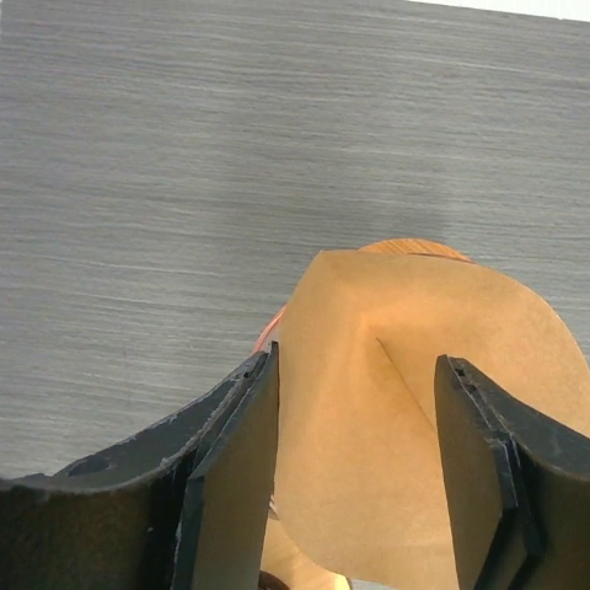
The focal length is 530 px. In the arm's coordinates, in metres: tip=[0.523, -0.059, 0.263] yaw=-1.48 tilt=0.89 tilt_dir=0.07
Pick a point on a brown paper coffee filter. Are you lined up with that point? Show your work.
Brown paper coffee filter: at (385, 310)
Spot straight below the gripper: (361, 357)
Error right in the image ≈ 0.008 m
Error up in the image ≈ 0.014 m
Image right, in the arm's axes = (cos(yaw), sin(yaw)) = (cos(-1.48), sin(-1.48)) = (0.091, -0.996)
Image up, in the arm's axes = (-sin(yaw), cos(yaw)) = (0.996, 0.091)
Move = error right × image right + error up × image up = 0.008 × (0.091, -0.996) + 0.014 × (0.996, 0.091) = (0.015, -0.007) m
Target = tip + move = (0.523, -0.059) + (0.015, -0.007) = (0.538, -0.066) m
Distance to move = √(0.015² + (-0.007)²) = 0.017 m
Lined up (within 0.02 m)? 0.017 < 0.02, so yes
